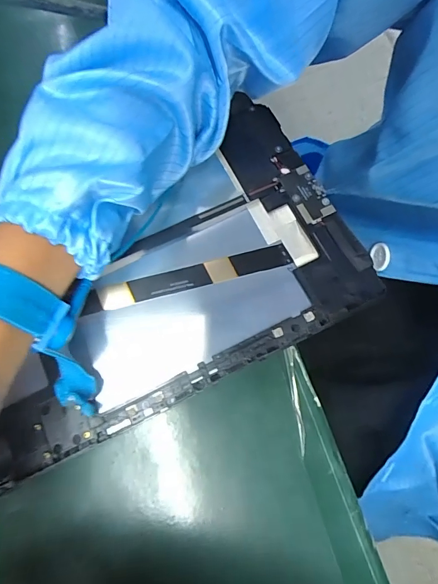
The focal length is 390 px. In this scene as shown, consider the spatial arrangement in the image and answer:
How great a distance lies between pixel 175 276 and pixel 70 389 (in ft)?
0.269

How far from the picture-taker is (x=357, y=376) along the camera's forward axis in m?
0.315

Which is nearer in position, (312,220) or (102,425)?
(102,425)

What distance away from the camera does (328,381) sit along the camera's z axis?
1.055ft

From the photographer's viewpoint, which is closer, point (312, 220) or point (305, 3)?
point (305, 3)

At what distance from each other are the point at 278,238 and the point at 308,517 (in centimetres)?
15.6

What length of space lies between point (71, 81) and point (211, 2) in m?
0.078

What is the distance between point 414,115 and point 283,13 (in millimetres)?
87

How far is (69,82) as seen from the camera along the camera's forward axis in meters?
0.171

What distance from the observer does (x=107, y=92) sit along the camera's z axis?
178mm

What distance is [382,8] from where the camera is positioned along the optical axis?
0.177 metres

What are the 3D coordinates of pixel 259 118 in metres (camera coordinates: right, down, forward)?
(0.027, -0.118, 0.255)

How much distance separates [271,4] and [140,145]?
0.101 metres

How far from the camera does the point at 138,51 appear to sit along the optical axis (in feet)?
0.566

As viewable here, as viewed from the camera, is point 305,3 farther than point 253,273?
No

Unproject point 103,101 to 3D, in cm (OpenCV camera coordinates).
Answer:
(-5.6, -9.3, 17.7)

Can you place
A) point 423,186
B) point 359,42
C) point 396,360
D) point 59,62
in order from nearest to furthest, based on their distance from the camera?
point 59,62 < point 359,42 < point 423,186 < point 396,360

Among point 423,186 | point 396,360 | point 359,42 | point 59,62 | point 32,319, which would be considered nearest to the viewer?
point 32,319

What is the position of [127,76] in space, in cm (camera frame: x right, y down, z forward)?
(-4.3, -10.0, 16.9)

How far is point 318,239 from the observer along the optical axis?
238 mm

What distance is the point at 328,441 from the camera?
0.239 meters

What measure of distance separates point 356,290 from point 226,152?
117 mm

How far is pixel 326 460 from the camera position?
0.778 feet
